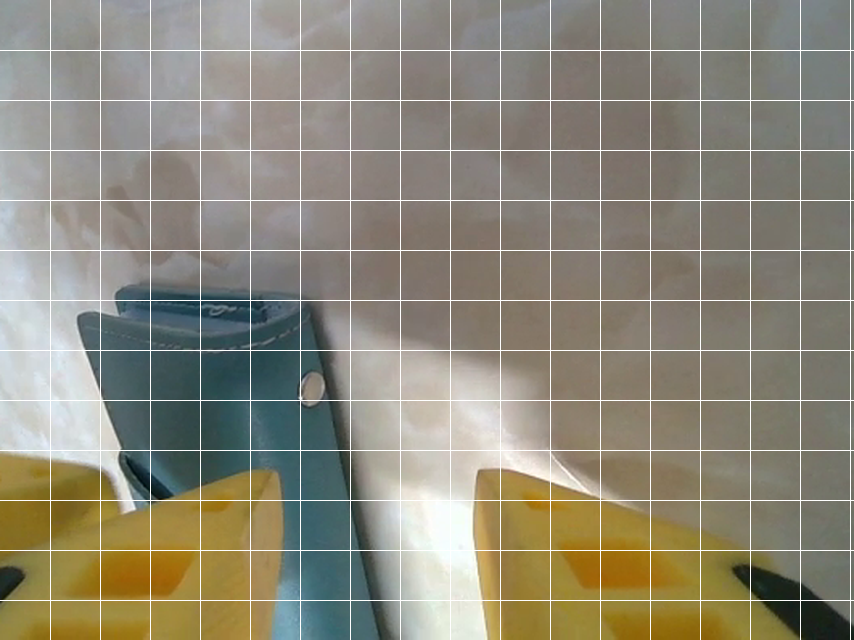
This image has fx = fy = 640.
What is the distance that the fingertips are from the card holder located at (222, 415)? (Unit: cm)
It's 3.5 centimetres.
